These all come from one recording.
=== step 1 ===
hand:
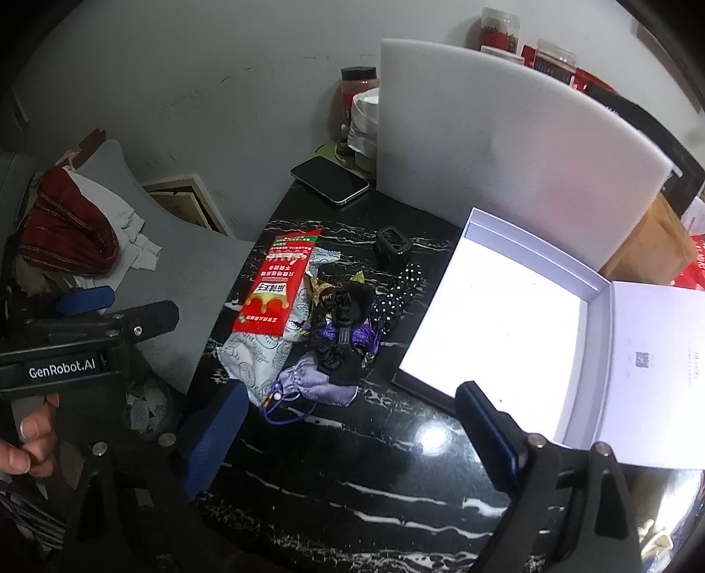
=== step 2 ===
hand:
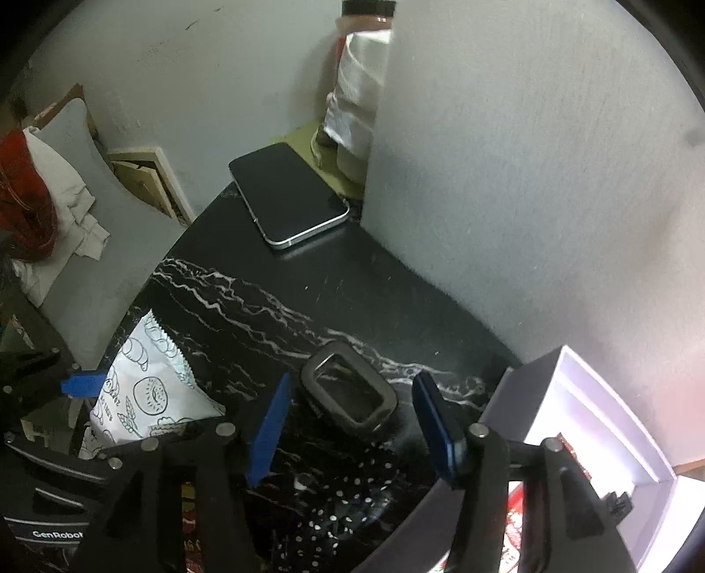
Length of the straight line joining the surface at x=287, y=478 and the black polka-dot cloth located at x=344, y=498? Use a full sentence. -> A string stretched from the surface at x=287, y=478 to the black polka-dot cloth located at x=344, y=498 would measure 35 millimeters.
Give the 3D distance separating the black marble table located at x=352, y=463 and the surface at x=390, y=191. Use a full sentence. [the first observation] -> The estimated distance from the surface at x=390, y=191 to the black marble table located at x=352, y=463 is 399 millimeters.
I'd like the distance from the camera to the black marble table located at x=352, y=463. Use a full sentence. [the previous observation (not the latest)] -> From the look of it, the black marble table located at x=352, y=463 is 235 millimeters from the camera.
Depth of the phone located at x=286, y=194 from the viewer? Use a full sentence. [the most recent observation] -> From where the picture was taken, the phone located at x=286, y=194 is about 217 millimeters away.
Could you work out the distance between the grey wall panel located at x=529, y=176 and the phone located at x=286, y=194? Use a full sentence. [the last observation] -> The grey wall panel located at x=529, y=176 and the phone located at x=286, y=194 are 187 millimeters apart.
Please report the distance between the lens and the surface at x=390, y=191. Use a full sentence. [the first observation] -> The image puts the surface at x=390, y=191 at a depth of 427 millimeters.
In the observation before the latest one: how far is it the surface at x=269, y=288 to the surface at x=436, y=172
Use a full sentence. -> Measured in 3D, the distance from the surface at x=269, y=288 to the surface at x=436, y=172 is 287 millimeters.
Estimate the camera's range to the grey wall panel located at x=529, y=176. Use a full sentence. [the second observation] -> The grey wall panel located at x=529, y=176 appears at a camera distance of 101 millimeters.
